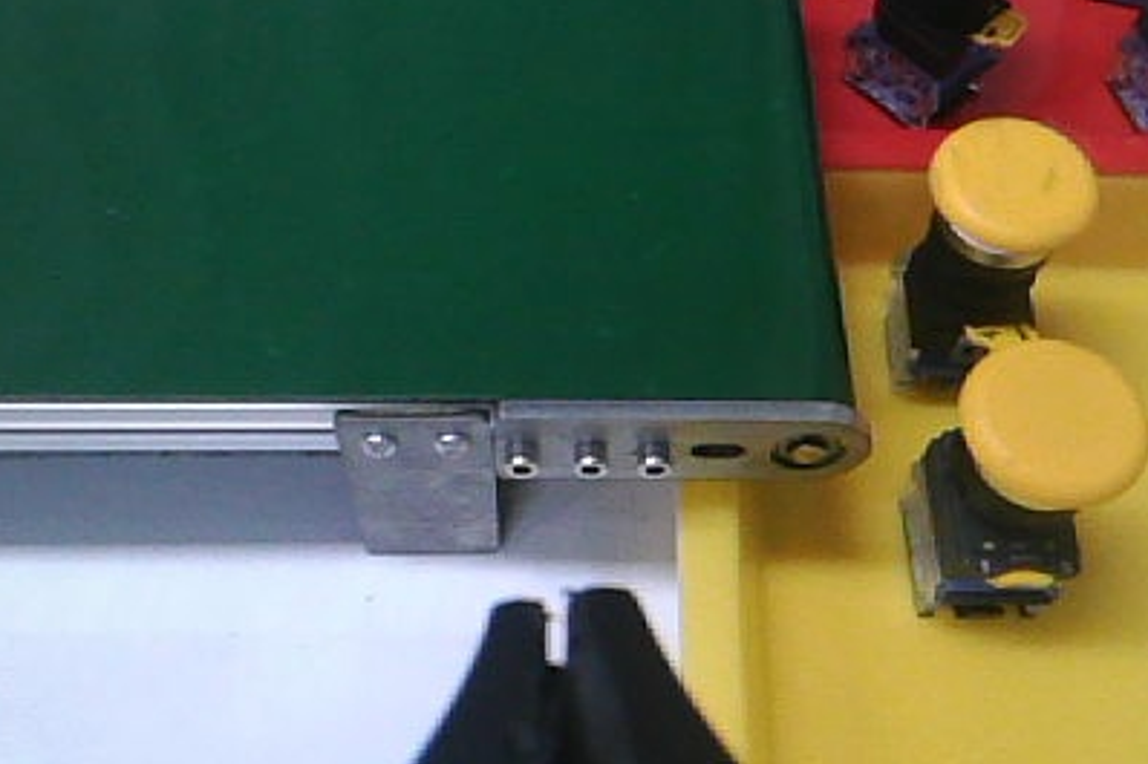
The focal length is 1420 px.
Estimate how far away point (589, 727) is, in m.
0.091
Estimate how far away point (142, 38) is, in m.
0.350
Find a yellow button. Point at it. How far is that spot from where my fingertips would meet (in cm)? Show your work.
Where the fingertips would meet: pixel (595, 707), depth: about 11.7 cm
Yellow button: pixel (1060, 436), depth: about 28.6 cm
Forward = object depth - fingertip depth = 28.6 - 11.7 = 16.9 cm
Right of the fingertips: about 9.8 cm
Down from the fingertips: about -0.8 cm
Total distance = sqrt(forward^2 + right^2 + down^2) = sqrt(16.9^2 + 9.8^2 + (-0.8)^2) = 19.6 cm
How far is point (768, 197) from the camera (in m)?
0.329
